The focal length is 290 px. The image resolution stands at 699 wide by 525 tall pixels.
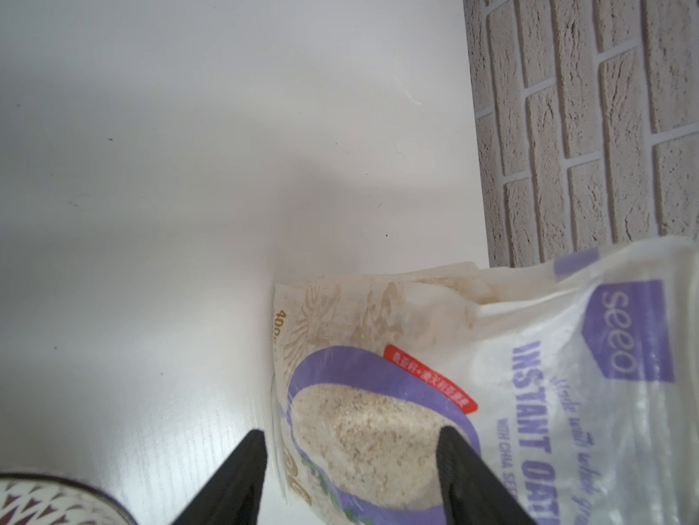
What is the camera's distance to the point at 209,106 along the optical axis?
19.2 centimetres

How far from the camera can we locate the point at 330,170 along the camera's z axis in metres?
0.256

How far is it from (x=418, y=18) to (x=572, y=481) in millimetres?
442

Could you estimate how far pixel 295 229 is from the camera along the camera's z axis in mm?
229

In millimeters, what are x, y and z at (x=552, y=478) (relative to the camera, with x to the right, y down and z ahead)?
(71, 70, 99)

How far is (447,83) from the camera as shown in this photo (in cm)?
40.4

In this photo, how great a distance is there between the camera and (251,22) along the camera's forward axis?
0.706ft

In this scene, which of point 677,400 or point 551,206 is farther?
point 551,206

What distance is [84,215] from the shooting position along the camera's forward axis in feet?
0.489

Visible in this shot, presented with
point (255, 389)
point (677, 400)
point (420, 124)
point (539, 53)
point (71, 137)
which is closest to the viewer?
point (677, 400)

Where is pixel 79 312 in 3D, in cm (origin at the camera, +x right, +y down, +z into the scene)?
(-13.1, 2.3, 14.5)

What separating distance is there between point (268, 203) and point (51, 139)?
11.0cm

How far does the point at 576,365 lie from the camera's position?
9.4 centimetres

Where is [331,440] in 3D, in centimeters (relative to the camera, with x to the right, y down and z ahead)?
(-0.8, 7.7, 13.5)

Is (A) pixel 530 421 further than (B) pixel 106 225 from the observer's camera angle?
No

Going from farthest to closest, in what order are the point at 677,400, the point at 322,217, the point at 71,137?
the point at 322,217
the point at 71,137
the point at 677,400

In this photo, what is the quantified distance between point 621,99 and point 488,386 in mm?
485

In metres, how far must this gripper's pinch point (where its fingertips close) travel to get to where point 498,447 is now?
0.054

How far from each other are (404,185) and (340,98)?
0.351 ft

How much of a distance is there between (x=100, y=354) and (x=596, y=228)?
564 millimetres

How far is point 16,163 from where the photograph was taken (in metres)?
0.135

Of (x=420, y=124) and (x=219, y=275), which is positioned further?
(x=420, y=124)

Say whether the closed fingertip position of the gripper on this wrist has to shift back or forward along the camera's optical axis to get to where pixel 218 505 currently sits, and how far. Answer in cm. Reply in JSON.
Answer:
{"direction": "back", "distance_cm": 3.1}

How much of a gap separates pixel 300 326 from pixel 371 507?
0.288 feet

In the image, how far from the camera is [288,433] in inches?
6.98

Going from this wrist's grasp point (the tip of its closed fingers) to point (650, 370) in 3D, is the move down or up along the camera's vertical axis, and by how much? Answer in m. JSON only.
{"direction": "up", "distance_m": 0.022}

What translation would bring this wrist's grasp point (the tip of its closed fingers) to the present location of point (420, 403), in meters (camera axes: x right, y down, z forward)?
(0.025, -0.001, 0.018)
